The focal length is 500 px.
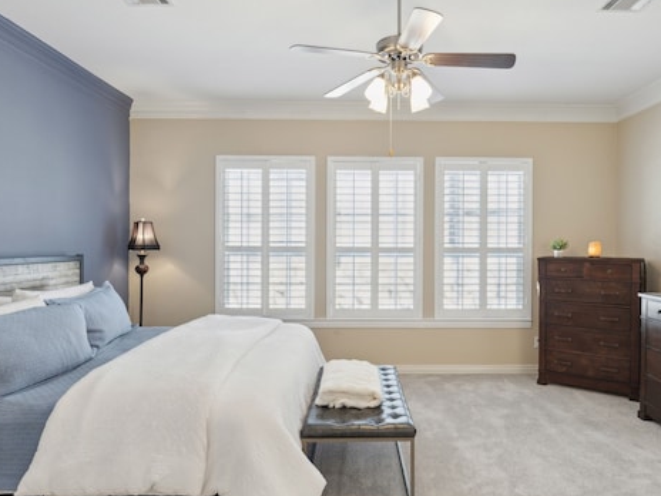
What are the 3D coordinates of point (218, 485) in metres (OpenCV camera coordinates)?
(-0.48, 1.02, 2.22)

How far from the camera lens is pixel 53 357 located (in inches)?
110

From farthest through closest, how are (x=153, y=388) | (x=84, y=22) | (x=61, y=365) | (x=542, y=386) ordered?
1. (x=542, y=386)
2. (x=84, y=22)
3. (x=61, y=365)
4. (x=153, y=388)

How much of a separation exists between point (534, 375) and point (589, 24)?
11.3 feet

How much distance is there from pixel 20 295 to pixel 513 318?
171 inches

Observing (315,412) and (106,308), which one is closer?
(315,412)

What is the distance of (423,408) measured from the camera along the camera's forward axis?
165 inches

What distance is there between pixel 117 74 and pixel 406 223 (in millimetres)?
3027

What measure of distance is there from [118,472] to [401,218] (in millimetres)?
3665

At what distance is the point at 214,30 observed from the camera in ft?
11.5

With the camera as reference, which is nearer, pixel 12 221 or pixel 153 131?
pixel 12 221

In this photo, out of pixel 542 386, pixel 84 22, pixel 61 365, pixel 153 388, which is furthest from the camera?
pixel 542 386

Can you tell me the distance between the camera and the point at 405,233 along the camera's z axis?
5.25 meters

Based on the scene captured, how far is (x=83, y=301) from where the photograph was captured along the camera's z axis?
11.7 feet

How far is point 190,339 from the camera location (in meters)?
3.17

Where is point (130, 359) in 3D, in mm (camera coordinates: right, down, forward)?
(-1041, 586, 2725)

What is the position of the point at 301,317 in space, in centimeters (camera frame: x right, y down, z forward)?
(-30, 72, 530)

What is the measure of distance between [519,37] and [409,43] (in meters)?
1.41

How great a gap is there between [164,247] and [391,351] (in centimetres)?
262

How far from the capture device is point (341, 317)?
17.4 feet

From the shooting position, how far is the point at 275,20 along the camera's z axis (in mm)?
3322

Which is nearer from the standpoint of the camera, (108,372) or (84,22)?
(108,372)

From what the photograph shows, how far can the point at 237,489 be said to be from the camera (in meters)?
2.19
